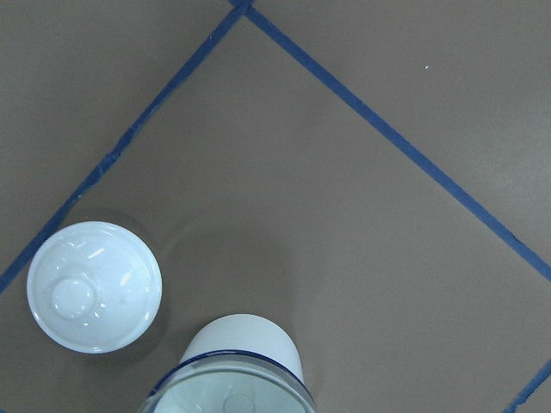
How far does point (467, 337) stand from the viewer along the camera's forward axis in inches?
13.24

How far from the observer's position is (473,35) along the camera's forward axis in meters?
0.329

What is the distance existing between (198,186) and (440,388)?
0.265 metres

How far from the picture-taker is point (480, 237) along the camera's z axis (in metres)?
0.333

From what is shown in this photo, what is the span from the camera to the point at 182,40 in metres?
0.325

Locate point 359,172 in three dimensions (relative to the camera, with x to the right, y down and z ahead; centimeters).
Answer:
(6.9, -3.0, 33.0)

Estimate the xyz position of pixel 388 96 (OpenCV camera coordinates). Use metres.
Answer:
(0.093, -0.092, 0.329)

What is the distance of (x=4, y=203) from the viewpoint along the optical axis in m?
0.328

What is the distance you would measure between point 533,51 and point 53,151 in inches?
15.90

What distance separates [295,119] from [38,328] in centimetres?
27.5

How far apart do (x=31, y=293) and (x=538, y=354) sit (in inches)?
16.35

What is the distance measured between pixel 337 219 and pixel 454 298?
0.387 feet

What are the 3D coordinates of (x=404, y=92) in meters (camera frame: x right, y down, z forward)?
(0.105, -0.096, 0.329)

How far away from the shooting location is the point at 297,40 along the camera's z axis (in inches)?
12.86

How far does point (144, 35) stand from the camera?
1.066ft

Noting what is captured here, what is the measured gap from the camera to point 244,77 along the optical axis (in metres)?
0.327

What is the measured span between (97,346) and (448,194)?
0.307 meters

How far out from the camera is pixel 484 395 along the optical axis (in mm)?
338
